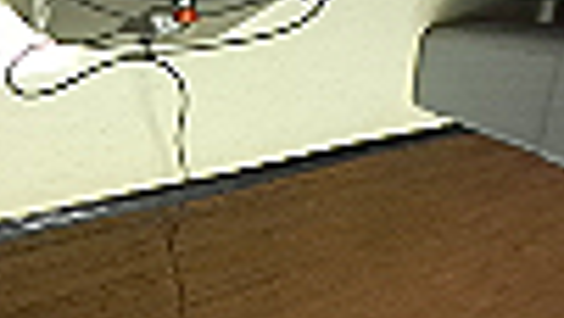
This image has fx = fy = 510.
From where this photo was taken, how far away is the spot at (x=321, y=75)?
42.5 in.

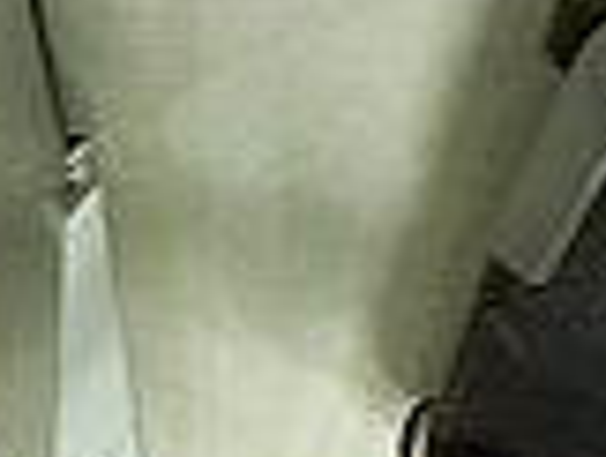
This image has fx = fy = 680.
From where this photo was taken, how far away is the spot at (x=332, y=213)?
32.8 in.

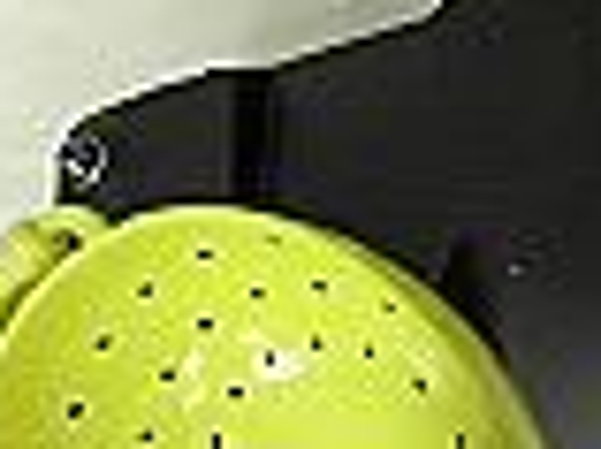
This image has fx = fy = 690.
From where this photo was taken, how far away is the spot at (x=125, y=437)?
6.5 in.

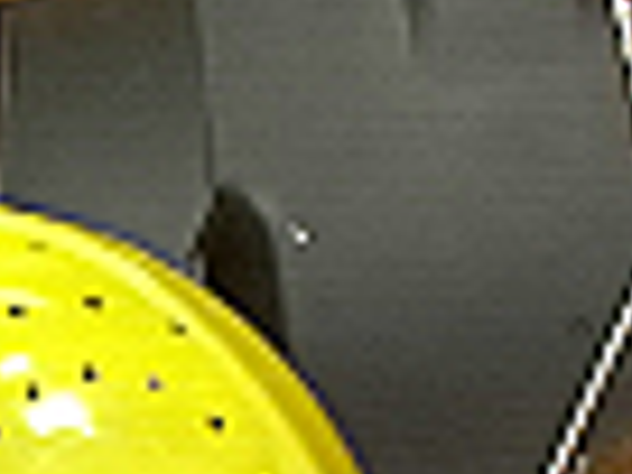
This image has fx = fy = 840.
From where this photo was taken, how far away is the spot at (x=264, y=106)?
19.0 in.

